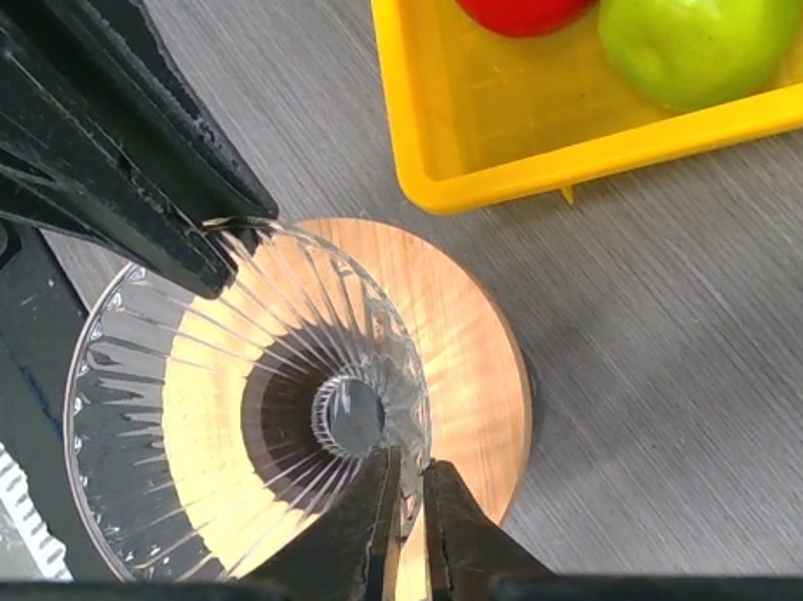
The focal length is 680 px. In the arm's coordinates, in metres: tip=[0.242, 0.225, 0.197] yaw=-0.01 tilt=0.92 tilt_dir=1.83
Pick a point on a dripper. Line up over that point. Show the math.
Dripper: at (195, 408)
Where the gripper would land: (544, 427)
Gap right in the image ≈ -0.080 m
Gap up in the image ≈ 0.012 m
Image right, in the arm's axes = (cos(yaw), sin(yaw)) = (cos(-0.01), sin(-0.01)) = (1.000, -0.010)
Image up, in the arm's axes = (-sin(yaw), cos(yaw)) = (0.010, 1.000)
Move = gap right * image right + gap up * image up = -0.080 * (1.000, -0.010) + 0.012 * (0.010, 1.000) = (-0.080, 0.013) m
Target = tip + move = (0.242, 0.225) + (-0.080, 0.013) = (0.162, 0.238) m
Length of the move = sqrt((-0.080)^2 + 0.013^2) = 0.081 m
Lined up already (within 0.02 m)? 0.081 >= 0.02, so no
